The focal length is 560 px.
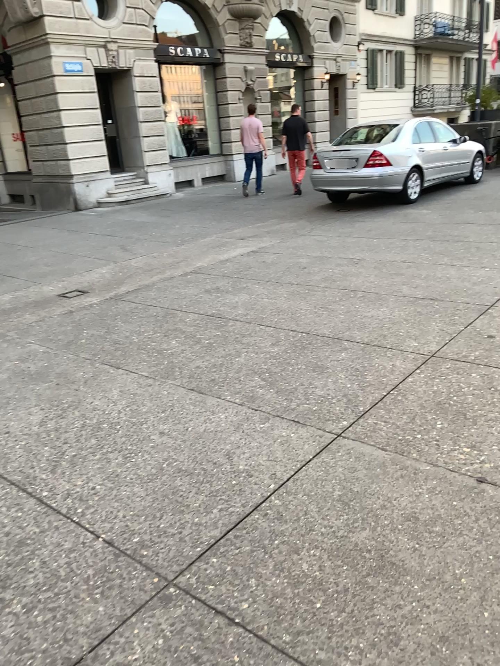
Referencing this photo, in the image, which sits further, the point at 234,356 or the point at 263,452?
the point at 234,356

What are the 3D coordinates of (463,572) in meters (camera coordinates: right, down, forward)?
(0.71, 0.80, 1.84)

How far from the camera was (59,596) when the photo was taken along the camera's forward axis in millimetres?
1911

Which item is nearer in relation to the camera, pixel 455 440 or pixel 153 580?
pixel 153 580

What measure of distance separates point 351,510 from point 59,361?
254cm

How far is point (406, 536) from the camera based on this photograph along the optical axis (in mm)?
2027

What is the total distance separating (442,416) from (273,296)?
2454 millimetres

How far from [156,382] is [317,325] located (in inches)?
53.6

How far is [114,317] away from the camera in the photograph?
4805 millimetres

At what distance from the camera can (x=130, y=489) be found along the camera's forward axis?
2451 mm

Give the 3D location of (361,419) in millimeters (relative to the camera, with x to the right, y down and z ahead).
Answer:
(564, 447, 2824)

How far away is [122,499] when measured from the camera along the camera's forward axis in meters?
2.38

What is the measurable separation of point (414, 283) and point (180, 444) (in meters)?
3.00

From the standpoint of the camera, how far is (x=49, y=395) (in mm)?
3453

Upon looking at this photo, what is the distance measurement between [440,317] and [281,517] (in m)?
2.45

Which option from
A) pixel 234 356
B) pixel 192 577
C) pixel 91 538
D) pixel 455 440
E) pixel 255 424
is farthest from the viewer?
pixel 234 356

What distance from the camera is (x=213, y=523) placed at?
2193 mm

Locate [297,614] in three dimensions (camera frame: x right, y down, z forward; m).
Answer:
(0.14, 0.89, 1.75)

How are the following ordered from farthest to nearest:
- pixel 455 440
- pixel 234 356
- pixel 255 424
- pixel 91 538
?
pixel 234 356 → pixel 255 424 → pixel 455 440 → pixel 91 538

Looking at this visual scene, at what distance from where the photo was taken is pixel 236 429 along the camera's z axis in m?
2.86

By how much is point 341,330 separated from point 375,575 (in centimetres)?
236

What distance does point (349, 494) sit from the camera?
7.48 feet
